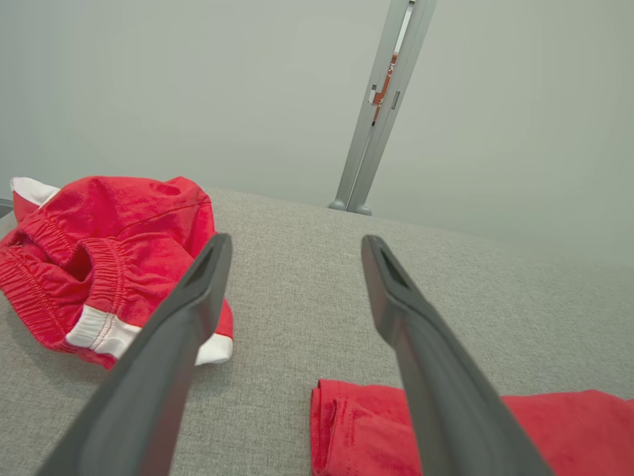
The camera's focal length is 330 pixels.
What's the camera depth reading for the spot at pixel x=563, y=384? about 0.280m
Which of these is closer to the viewer: the spot at pixel x=347, y=232 or the spot at pixel x=530, y=107? the spot at pixel x=347, y=232
Which one is more distant from the lens: the spot at pixel x=33, y=66 or the spot at pixel x=161, y=449? the spot at pixel x=33, y=66
